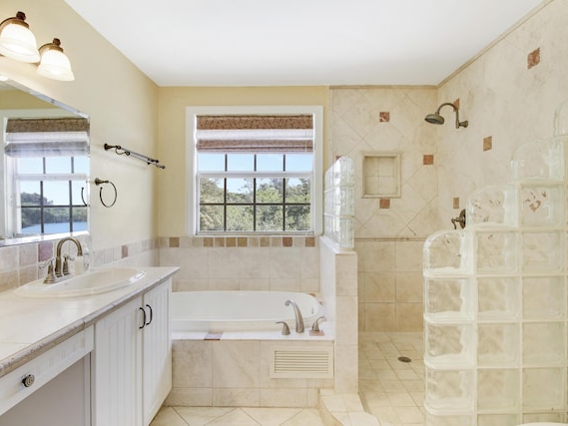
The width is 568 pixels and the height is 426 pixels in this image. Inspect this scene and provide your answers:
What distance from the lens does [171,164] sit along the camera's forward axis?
2918mm

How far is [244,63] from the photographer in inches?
95.9

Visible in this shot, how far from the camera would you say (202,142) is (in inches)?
116

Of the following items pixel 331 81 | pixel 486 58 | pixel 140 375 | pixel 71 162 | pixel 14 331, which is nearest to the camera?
pixel 14 331

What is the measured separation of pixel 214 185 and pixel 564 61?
8.64 ft

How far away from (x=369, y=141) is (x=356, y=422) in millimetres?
2216

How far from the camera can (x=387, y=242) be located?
2.85 meters

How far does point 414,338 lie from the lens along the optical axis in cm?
273

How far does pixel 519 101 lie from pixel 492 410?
5.90ft

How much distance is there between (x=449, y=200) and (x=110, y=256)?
276cm

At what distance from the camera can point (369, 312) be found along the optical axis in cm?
285

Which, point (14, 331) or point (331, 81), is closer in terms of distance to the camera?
point (14, 331)

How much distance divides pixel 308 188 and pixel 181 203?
1242mm

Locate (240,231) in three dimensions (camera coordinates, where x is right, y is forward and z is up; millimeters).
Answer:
(-432, 2991, -186)

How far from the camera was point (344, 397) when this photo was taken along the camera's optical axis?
1.85 metres

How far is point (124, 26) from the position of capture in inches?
76.6

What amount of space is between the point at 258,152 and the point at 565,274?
2.38 metres

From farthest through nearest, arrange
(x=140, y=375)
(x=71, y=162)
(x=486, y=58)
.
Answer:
(x=486, y=58) > (x=71, y=162) > (x=140, y=375)

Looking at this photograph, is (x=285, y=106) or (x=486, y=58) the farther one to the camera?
(x=285, y=106)

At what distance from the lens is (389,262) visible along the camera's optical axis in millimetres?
2848

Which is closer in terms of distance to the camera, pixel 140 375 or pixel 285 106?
pixel 140 375

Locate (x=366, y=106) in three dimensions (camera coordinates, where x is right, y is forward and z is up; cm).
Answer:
(78, 286, 100)

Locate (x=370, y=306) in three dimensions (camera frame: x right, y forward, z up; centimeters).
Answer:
(81, 284, -87)
